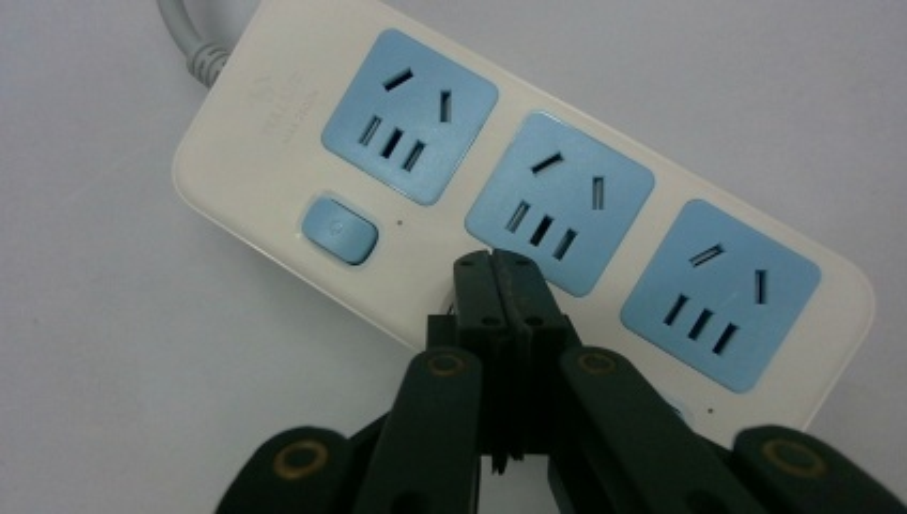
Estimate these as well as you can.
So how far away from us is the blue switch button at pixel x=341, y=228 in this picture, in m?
0.113 m.
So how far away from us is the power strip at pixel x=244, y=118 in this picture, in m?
0.119 m.
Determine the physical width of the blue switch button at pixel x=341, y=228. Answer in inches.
0.4 in.
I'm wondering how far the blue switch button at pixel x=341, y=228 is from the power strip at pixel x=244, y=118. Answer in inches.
1.5 in.
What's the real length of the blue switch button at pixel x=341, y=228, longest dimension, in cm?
1.9 cm.
